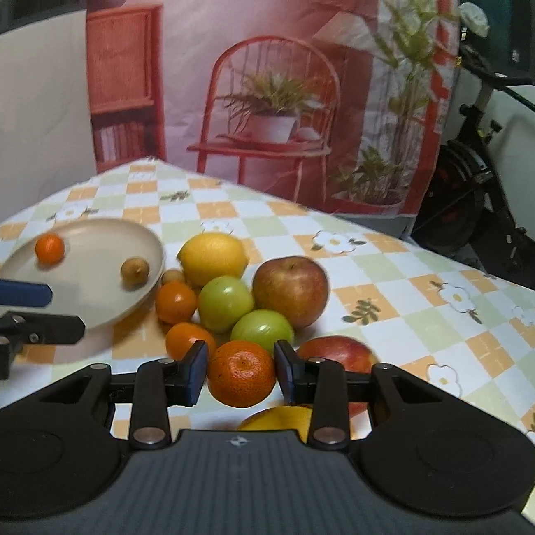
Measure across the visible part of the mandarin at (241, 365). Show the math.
Physical size ≈ 3.1 cm
Opposite edges: (241, 340), (241, 408)
Apparent size = 408 - 340 = 68 px
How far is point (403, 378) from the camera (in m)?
0.077
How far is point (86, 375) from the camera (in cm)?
8.2
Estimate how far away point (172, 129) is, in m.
0.781
